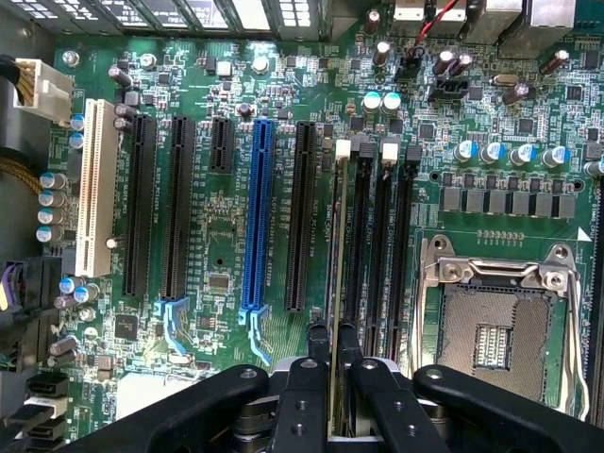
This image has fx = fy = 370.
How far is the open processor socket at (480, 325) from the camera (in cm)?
16.8
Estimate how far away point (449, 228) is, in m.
0.177
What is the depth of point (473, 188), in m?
0.176
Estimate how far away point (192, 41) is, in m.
0.186
